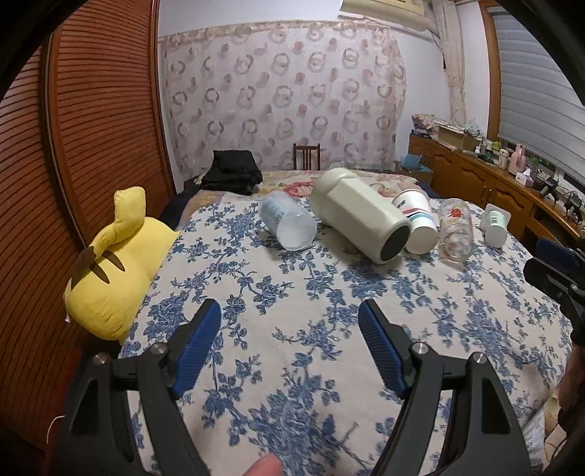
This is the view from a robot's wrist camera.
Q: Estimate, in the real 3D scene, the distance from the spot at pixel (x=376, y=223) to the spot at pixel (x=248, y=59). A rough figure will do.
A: 2.04 m
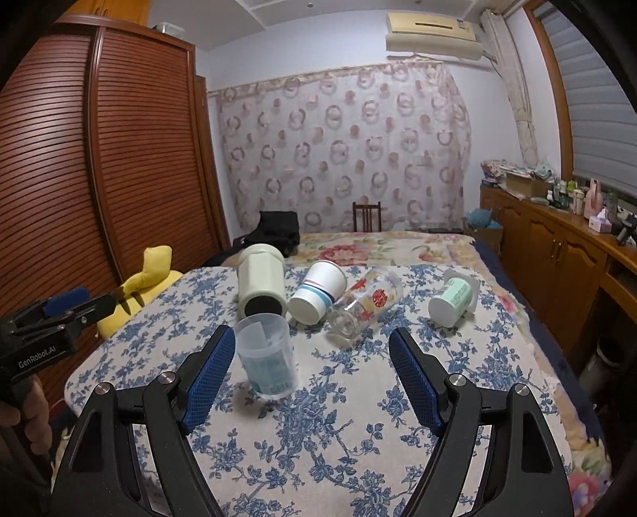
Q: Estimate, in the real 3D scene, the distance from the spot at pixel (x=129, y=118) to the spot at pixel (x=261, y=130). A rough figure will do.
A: 1.45 m
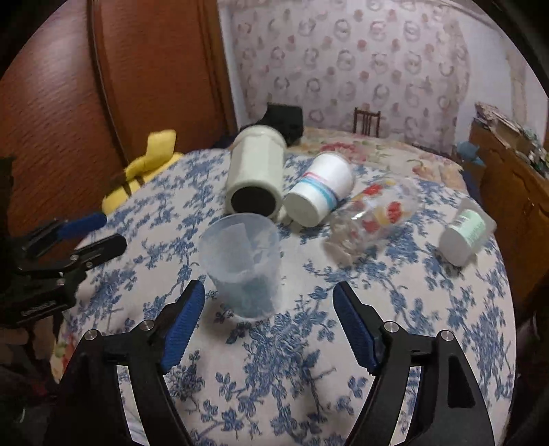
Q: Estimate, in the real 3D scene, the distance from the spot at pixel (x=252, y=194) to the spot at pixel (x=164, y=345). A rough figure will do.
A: 0.19 m
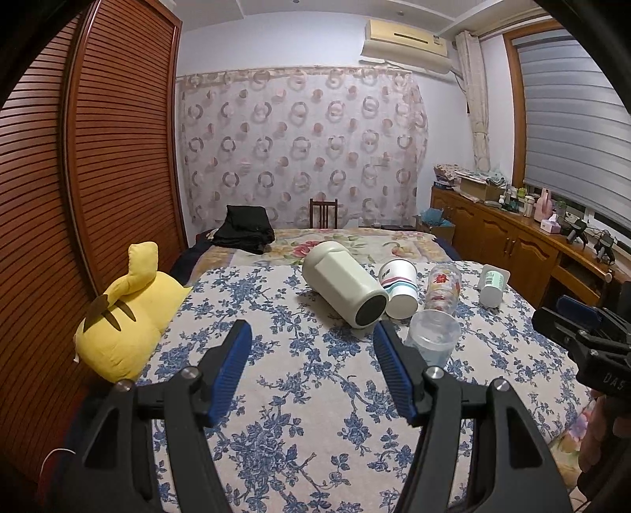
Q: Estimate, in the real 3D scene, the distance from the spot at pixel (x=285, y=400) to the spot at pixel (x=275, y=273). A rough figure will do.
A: 0.29 m
